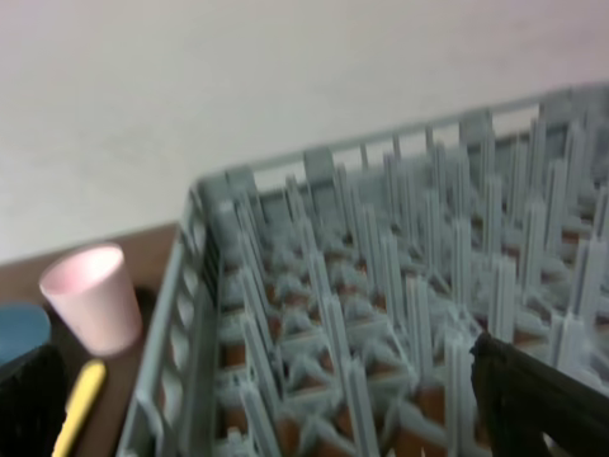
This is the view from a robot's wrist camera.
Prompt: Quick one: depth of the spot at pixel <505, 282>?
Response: Depth: 268mm.

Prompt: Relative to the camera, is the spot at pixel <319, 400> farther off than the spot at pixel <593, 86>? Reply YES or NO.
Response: NO.

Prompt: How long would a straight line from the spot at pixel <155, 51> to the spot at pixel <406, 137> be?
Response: Looks like 334mm.

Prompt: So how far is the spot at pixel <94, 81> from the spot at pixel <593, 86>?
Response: That's roughly 607mm.

